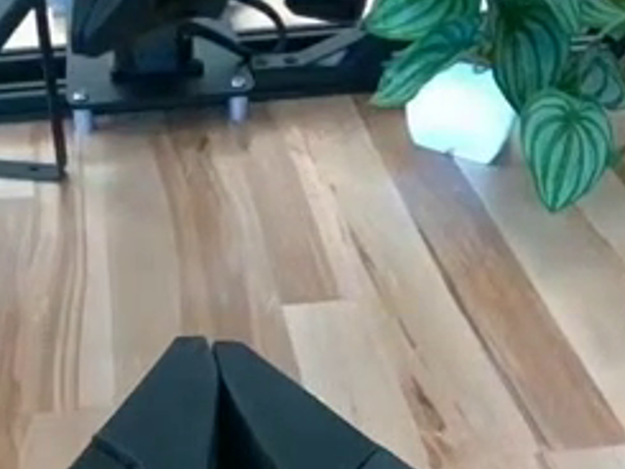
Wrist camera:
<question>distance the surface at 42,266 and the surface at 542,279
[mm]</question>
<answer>271</answer>
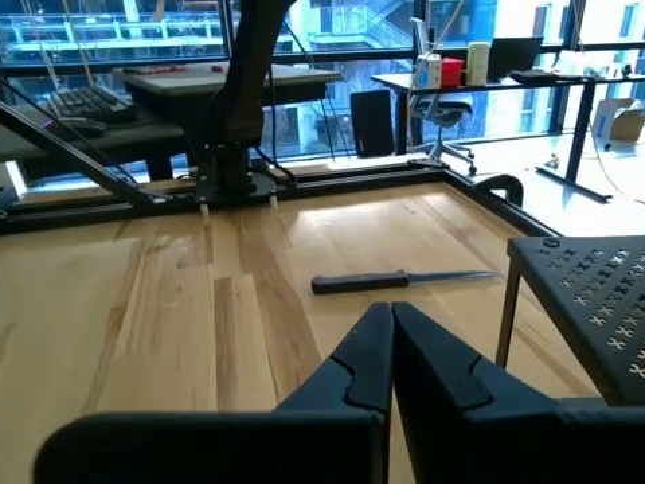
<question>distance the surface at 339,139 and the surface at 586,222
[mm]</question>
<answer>1988</answer>
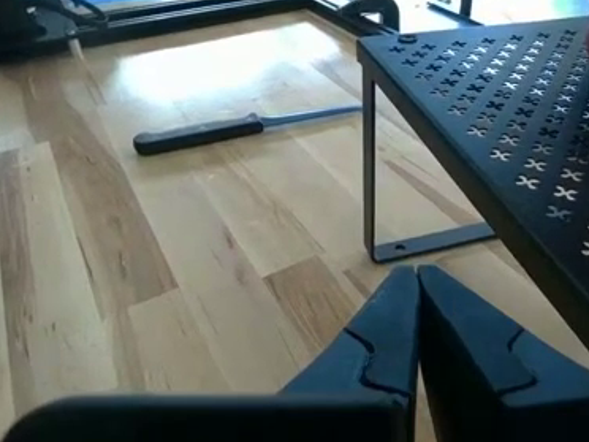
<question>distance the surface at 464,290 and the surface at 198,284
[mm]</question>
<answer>248</answer>
